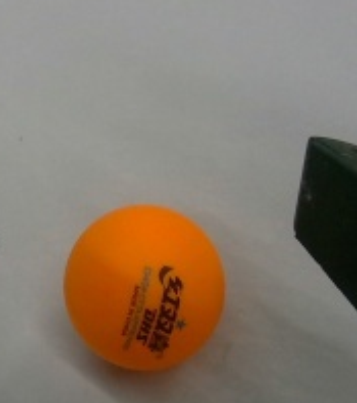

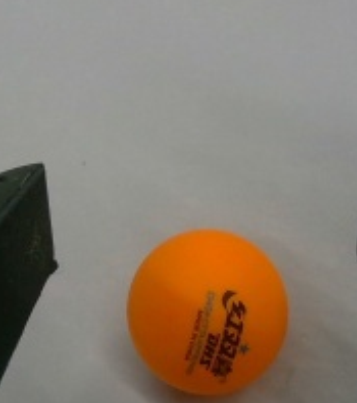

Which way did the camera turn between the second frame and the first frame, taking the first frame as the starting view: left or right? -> Left
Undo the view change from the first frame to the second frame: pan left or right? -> Right
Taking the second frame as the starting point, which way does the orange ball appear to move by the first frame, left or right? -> Left
